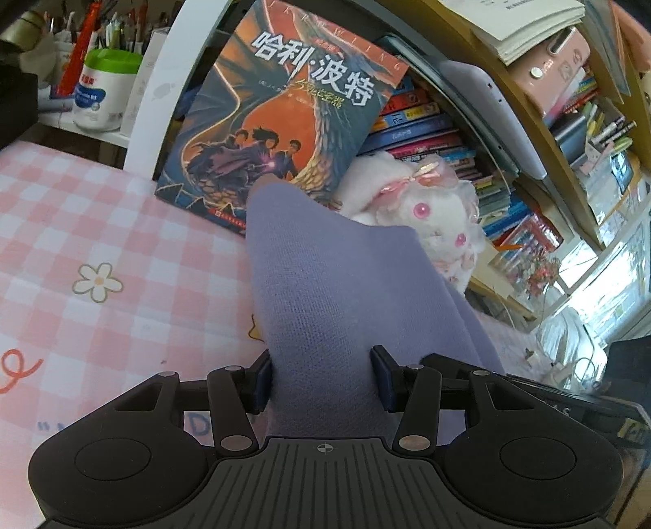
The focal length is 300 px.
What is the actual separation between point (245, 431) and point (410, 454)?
3.8 centimetres

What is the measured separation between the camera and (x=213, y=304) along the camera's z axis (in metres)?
0.226

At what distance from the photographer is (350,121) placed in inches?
10.05

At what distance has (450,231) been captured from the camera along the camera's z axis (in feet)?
1.041

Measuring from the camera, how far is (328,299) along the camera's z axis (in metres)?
0.135

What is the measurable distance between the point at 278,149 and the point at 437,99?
24.9cm

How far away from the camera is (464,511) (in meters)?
0.038

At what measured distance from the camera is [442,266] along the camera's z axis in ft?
1.134

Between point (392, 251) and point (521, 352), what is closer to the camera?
point (392, 251)

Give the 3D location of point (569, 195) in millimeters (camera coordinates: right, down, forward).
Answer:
(494, -174, 456)

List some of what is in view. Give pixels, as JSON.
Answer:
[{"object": "blown-out window", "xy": [610, 281]}]

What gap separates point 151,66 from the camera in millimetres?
242

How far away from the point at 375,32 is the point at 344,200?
0.932 ft

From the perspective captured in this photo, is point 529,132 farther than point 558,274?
No

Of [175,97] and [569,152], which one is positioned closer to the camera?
[175,97]

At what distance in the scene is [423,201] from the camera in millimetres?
307

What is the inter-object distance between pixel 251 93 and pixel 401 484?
29.2 cm

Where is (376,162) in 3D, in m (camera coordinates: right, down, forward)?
(0.056, -0.132, 0.320)
